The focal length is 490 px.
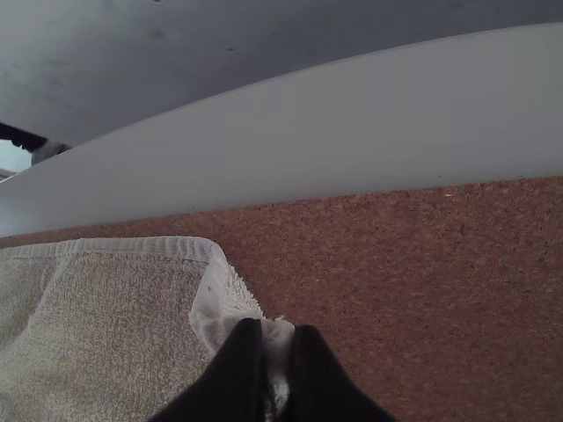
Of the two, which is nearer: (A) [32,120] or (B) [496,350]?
(B) [496,350]

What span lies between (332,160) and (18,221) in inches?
10.71

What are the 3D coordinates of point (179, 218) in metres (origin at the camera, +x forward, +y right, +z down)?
(0.202, -0.046, -0.001)

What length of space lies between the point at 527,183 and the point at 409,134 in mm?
59

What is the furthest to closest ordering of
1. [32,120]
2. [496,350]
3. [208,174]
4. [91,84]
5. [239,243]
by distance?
[32,120], [91,84], [208,174], [239,243], [496,350]

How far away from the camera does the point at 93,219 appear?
0.872 feet

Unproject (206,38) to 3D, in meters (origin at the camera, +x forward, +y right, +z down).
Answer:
(0.602, -0.110, -0.247)

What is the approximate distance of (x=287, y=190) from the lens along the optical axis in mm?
199

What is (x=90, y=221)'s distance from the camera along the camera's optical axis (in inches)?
10.54

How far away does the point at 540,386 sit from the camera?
0.112 metres

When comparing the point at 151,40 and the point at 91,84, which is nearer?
the point at 151,40

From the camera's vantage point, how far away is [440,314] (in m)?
0.134

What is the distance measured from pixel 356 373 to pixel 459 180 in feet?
0.245

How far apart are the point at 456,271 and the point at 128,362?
4.80 inches

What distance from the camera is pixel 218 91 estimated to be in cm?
75.0

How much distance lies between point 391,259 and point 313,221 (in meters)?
0.032

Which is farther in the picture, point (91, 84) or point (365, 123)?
point (91, 84)

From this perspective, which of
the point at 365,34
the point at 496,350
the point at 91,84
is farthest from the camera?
the point at 91,84

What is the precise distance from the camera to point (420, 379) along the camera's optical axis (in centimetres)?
13.3

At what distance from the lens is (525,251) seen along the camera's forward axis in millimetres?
124

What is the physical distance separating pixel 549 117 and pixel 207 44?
0.552 meters

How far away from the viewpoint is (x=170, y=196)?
0.236 meters

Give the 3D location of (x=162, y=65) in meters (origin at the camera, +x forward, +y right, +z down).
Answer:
(0.669, -0.187, -0.233)
